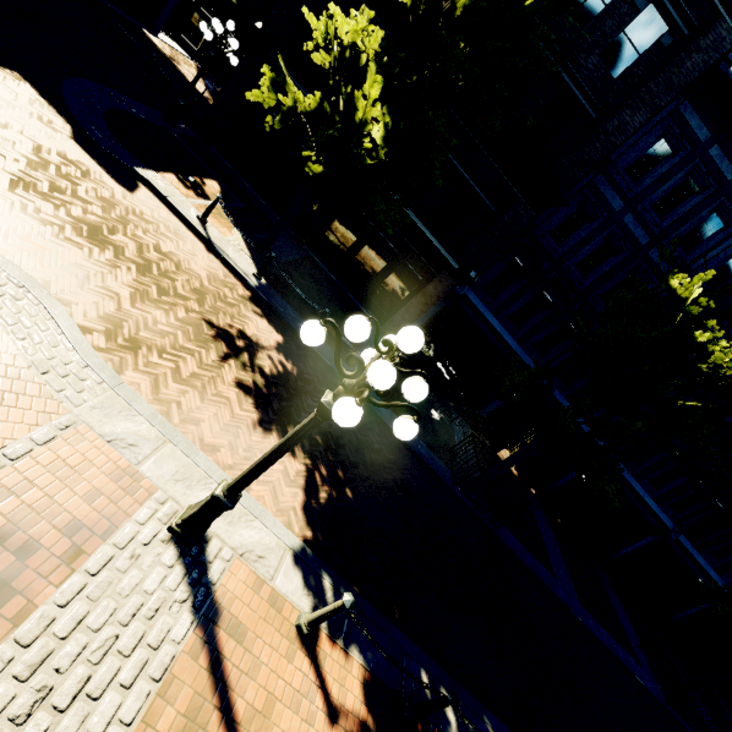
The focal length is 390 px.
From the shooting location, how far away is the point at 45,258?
5948 mm

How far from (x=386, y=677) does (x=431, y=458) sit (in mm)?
6674

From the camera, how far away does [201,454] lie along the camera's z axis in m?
5.55

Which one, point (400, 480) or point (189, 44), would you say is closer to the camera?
point (400, 480)

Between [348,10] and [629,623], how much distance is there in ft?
83.3

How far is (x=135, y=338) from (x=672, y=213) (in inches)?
675

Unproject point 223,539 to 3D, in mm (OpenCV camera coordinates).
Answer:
(-1818, 2211, 4968)

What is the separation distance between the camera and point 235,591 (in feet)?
15.3

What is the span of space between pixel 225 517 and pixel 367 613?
270 centimetres

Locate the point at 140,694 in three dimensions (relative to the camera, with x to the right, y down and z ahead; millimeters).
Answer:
(-1990, 2899, 3416)

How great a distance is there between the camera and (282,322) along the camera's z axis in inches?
410

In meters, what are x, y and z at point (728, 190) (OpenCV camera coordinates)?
(12.26, -5.92, 13.30)

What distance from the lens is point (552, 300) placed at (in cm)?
1451

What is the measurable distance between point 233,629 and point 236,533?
44.0 inches

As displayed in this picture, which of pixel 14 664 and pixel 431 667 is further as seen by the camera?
pixel 431 667

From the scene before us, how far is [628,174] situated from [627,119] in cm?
179

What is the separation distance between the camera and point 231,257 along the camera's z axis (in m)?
10.4

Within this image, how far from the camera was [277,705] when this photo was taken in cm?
420

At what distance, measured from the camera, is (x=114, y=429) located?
484cm

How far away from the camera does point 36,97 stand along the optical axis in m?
8.60

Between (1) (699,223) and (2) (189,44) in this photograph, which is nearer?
(1) (699,223)

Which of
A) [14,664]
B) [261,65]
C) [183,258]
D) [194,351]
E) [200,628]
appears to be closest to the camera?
[14,664]

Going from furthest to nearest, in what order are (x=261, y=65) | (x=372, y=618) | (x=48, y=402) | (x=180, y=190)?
1. (x=261, y=65)
2. (x=180, y=190)
3. (x=372, y=618)
4. (x=48, y=402)
